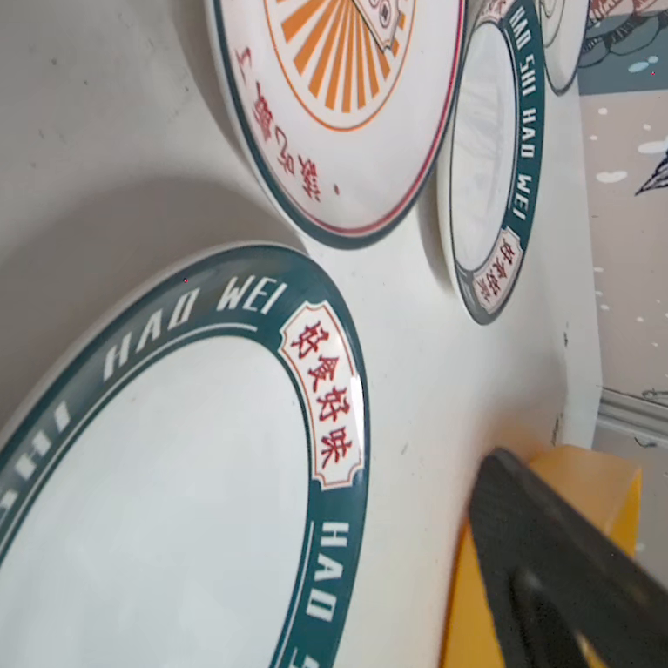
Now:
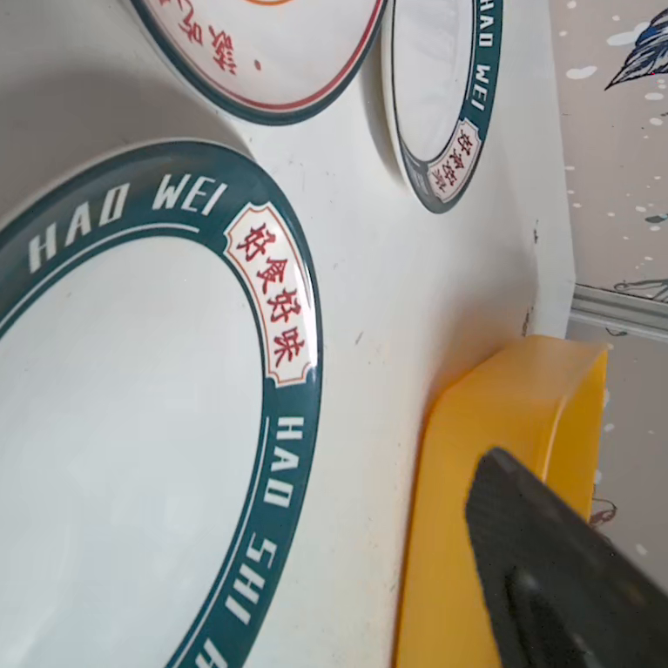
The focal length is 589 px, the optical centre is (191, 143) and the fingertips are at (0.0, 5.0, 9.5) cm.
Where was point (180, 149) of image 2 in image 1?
[249, 253]
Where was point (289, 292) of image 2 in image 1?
[339, 390]
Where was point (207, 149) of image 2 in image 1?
[272, 251]
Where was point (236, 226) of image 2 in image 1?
[292, 323]
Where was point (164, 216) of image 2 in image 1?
[226, 316]
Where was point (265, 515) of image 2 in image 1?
[307, 628]
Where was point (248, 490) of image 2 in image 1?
[291, 599]
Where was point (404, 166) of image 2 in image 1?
[455, 277]
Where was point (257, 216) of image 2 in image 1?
[312, 314]
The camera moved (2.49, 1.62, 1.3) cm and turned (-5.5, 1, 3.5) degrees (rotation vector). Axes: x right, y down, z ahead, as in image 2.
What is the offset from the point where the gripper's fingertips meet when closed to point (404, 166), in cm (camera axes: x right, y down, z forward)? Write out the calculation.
Match in image 1: (455, 277)
Lens distortion: small
Without the rotation = (455, 277) rotated by (5.5, -1, -3.5) degrees = (445, 202)
Parallax in x = 445 − 404 = 41 px
Pixels from centre = 445 − 191 = 254 px
Depth = (focal length × move right − pixels from centre × move ahead) / parallax = (589 × 2.49 − 254 × 1.3) / 41 = (1466.61 − 330.2) / 41 = 1136.41 / 41 = 27.7 cm
Right of the camera = (x − centre x) × depth / focal length = (404 − 191) × 27.7 / 589 = 10.0 cm
Down from the camera = (y − centre y) × depth / focal length = (166 − 143) × 27.7 / 589 = 1.1 cm
Offset = (right, down, depth) − fingertips = (10.0, 1.1, 27.7) − (0.0, 5.0, 9.5) = (10.0, -3.9, 18.2) cm
Would closing now pinch that exact spot? no
